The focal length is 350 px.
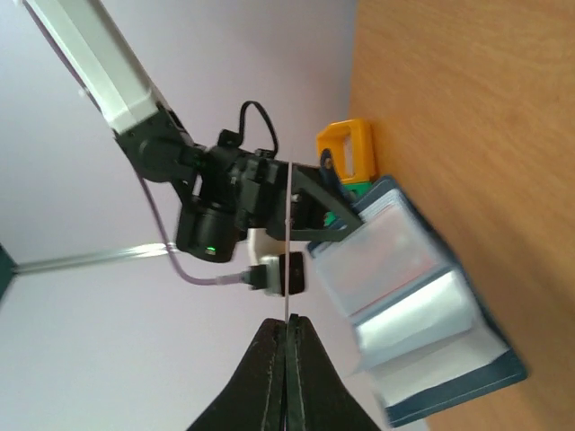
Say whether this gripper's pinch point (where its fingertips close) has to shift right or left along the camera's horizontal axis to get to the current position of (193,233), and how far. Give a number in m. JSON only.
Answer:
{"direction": "left", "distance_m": 0.099}

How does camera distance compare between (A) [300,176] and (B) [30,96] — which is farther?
(B) [30,96]

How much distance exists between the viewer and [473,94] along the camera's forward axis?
38.0 cm

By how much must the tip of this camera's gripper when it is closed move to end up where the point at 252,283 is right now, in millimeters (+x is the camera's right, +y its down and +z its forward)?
(-30, 32, 236)

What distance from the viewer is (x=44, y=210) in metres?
0.887

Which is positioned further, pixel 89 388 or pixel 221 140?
pixel 89 388

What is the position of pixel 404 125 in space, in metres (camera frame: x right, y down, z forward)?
(0.186, -0.136, 0.543)

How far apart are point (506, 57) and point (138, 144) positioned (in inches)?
14.01

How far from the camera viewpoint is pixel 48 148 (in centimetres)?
78.8

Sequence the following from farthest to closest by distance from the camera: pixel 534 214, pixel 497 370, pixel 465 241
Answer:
1. pixel 465 241
2. pixel 534 214
3. pixel 497 370

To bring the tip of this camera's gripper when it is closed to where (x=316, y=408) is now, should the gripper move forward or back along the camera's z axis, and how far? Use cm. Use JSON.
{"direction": "back", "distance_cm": 4.2}

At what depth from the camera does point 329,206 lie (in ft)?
0.921

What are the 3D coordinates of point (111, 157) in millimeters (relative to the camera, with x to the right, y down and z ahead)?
(-408, -131, 825)

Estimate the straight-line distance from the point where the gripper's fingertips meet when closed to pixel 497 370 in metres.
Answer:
0.185

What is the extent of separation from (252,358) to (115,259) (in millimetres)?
1043

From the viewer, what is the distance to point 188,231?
1.238ft

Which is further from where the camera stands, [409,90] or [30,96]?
[30,96]

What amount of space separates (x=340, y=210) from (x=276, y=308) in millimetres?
640

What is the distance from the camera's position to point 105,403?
0.690 m

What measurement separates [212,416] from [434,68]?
488mm

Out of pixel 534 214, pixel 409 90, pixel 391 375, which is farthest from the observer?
pixel 409 90

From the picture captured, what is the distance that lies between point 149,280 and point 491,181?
33.12 inches

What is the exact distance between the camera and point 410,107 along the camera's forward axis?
51.9 cm

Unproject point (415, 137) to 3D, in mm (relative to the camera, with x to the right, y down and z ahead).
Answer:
(193, -111, 517)

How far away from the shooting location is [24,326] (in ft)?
2.708

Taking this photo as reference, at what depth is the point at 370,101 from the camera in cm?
66.3

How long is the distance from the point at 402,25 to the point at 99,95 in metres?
0.419
